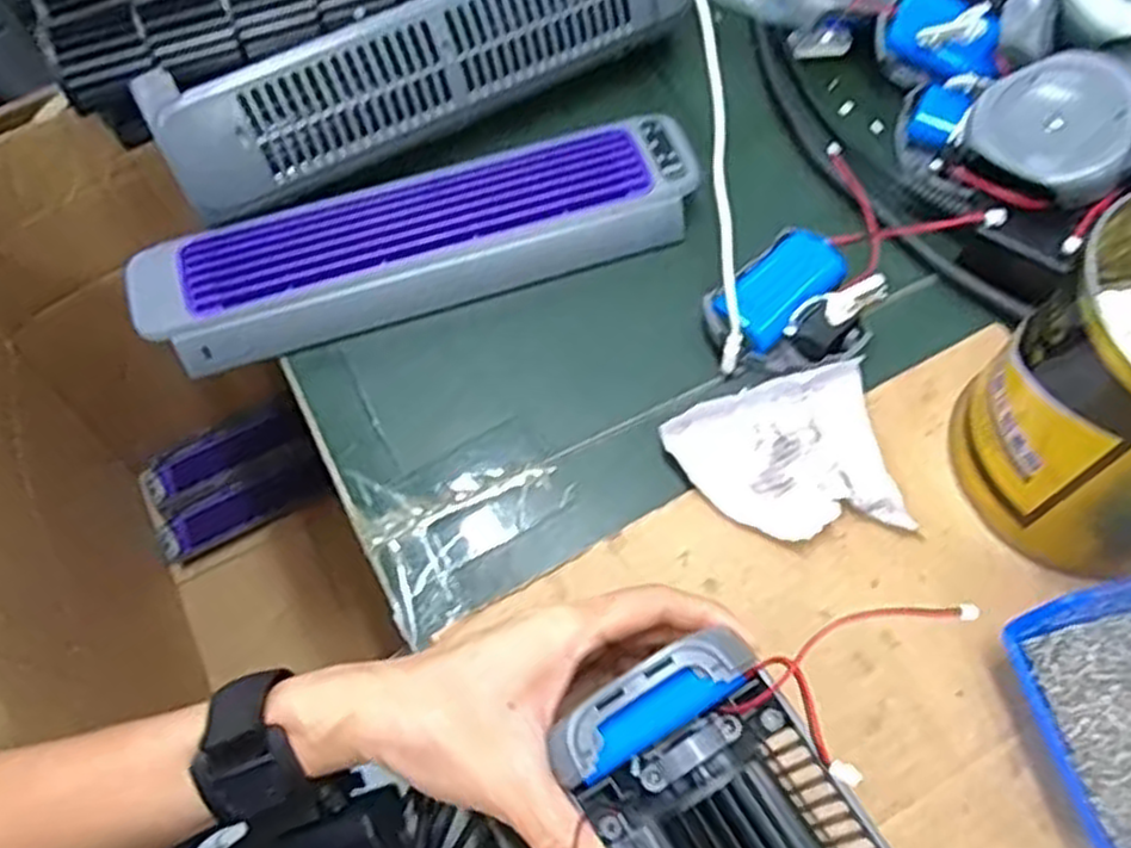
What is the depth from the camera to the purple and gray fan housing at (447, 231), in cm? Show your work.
Opposite edges: (134, 325), (697, 169)
True span across the view ~ 31.0 cm
Span in the image = sqrt((697 - 134)**2 + (325 - 169)**2) = 584 px
Focal length ~ 880 px
Distance = focal length * true span / span in the image = 880 * 31.0 / 584 = 46.7 cm
